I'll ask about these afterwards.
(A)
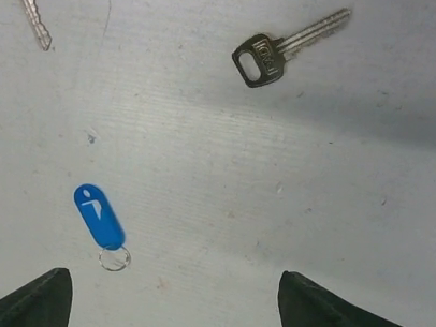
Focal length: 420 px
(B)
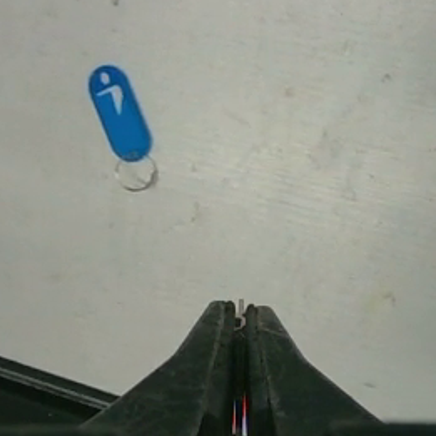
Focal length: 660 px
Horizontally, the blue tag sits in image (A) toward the left.
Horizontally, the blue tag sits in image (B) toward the left.
